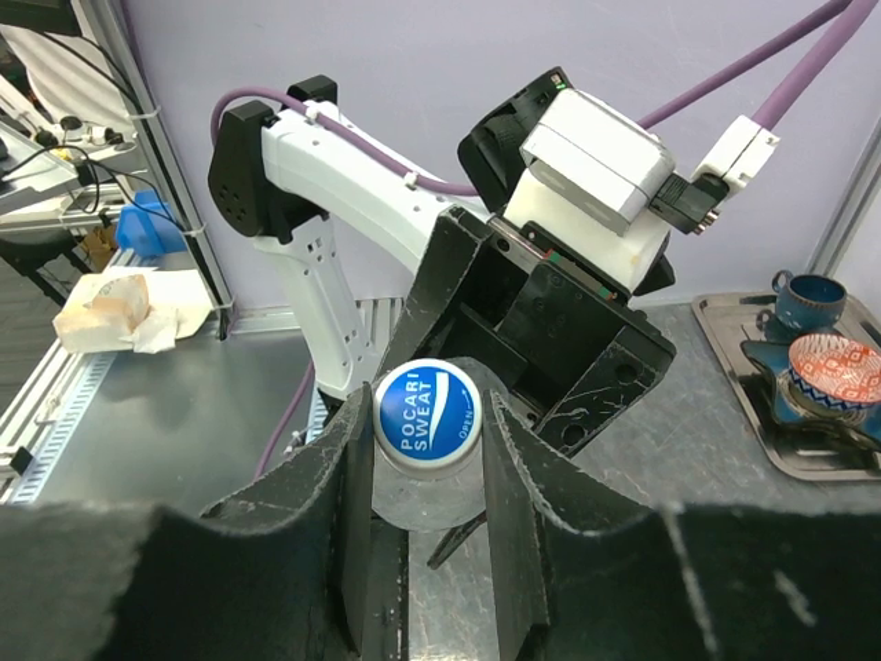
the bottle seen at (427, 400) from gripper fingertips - 13mm
